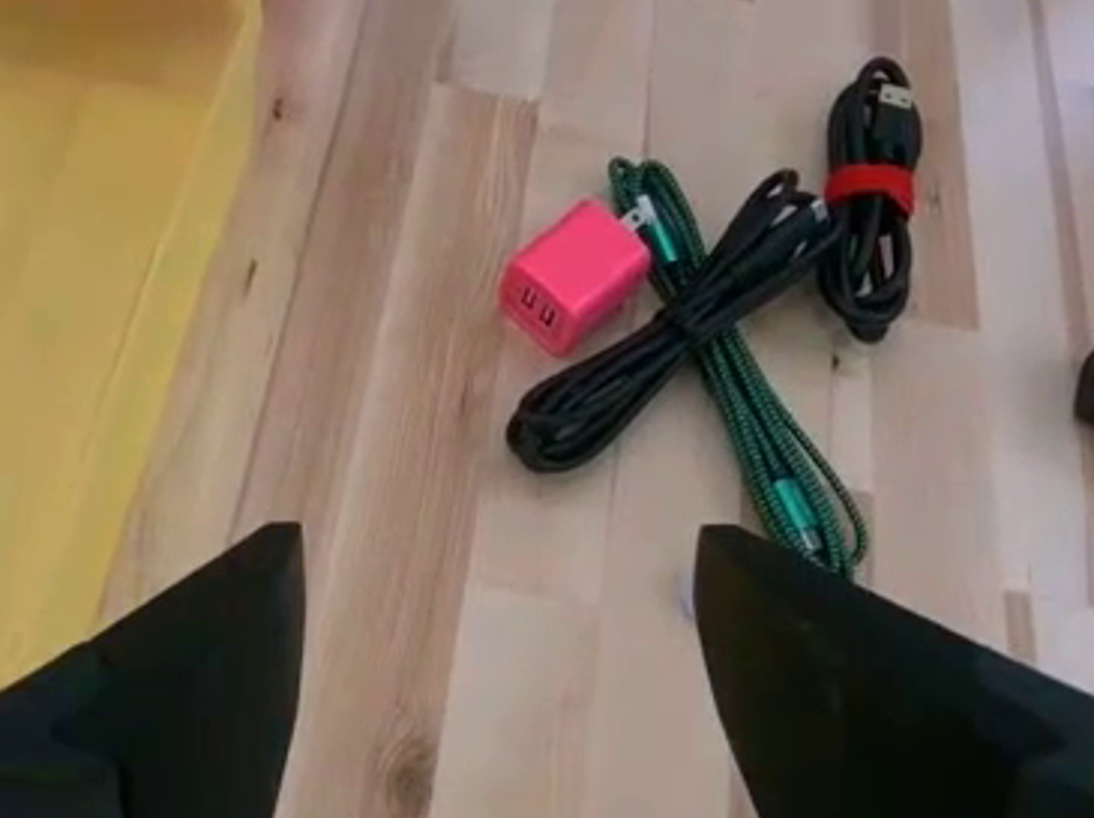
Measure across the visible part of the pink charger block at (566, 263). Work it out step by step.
True span ≈ 3.7 cm
Opposite edges: (540, 235), (613, 314)
Span in the image = √((613 − 540)² + (314 − 235)²) = 108 px
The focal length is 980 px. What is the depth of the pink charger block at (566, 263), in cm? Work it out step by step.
Depth = focal length × true span / span in the image = 980 × 3.7 / 108 = 33.6 cm
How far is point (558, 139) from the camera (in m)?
0.392
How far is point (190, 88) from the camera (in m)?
0.384
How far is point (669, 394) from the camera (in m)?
0.346
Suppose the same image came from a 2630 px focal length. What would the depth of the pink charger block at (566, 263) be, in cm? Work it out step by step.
Depth = focal length × true span / span in the image = 2630 × 3.7 / 108 = 90.1 cm
